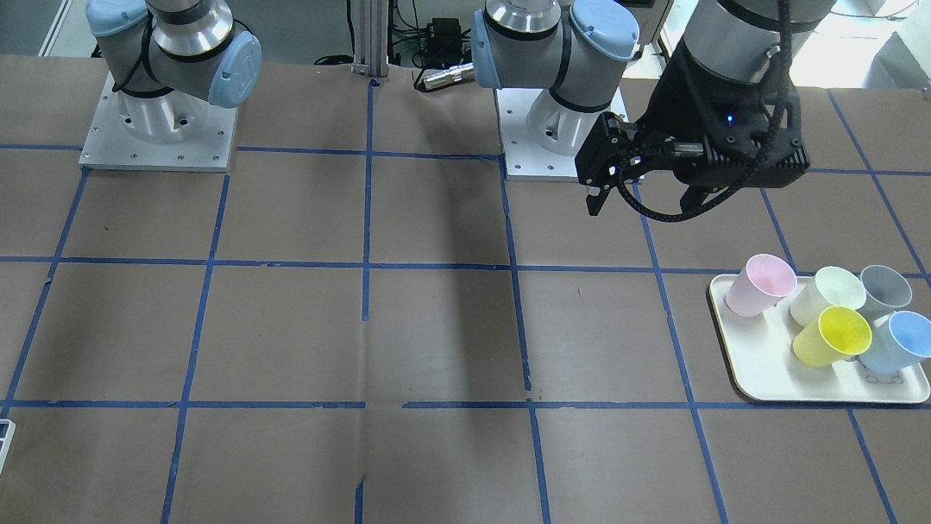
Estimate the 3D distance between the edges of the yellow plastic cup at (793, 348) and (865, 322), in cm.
9.9
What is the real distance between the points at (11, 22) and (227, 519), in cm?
267.5
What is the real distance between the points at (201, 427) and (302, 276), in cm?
27.6
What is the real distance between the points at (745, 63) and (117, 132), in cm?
102.0
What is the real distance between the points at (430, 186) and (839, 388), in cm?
71.0
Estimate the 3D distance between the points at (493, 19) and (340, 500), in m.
0.729
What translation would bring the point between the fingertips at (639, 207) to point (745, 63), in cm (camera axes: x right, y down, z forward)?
0.2, -6.2, -17.8
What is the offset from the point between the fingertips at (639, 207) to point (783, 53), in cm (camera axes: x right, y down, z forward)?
1.8, -6.3, -19.2
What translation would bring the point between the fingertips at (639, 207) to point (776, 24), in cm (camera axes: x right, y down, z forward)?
0.7, -7.5, -20.2
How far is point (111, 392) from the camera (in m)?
0.843
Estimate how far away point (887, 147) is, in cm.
116.0
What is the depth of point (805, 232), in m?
1.047
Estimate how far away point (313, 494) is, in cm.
78.9
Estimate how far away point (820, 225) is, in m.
1.052
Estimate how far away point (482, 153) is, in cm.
110.3
